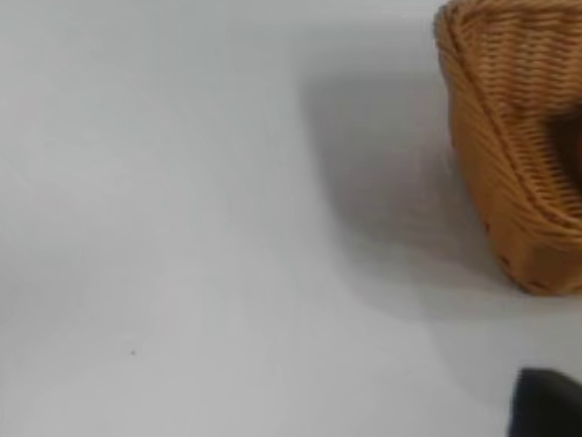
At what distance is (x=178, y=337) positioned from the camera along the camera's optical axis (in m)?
0.421

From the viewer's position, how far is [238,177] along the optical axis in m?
0.504

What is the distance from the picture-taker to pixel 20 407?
385mm

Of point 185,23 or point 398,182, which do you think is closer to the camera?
point 398,182

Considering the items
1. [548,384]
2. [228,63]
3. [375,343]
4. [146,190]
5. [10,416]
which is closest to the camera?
[548,384]

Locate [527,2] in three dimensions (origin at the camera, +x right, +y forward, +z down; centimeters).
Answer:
(14.1, 51.4, -12.9)

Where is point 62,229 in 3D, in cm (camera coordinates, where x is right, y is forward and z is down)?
(-12.8, 46.2, 0.6)

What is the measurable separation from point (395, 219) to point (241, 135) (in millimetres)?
112

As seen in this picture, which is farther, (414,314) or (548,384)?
(414,314)

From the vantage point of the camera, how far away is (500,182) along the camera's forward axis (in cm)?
41.0

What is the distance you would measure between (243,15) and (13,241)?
256 mm

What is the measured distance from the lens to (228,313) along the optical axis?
43.5 centimetres

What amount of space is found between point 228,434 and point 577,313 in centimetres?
20.3

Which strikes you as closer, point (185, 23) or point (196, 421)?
point (196, 421)

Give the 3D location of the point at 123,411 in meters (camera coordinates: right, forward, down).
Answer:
(-0.079, 0.388, 0.091)

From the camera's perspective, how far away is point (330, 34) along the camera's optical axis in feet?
1.997

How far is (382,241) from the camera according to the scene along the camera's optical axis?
48.0cm

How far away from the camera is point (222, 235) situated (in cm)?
47.2

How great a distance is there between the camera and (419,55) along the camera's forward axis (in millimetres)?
603

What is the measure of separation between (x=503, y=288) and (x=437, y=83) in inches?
7.06

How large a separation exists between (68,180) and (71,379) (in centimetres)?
13.7

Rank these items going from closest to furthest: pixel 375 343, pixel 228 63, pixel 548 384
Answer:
pixel 548 384 < pixel 375 343 < pixel 228 63

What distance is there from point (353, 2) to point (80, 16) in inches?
7.93
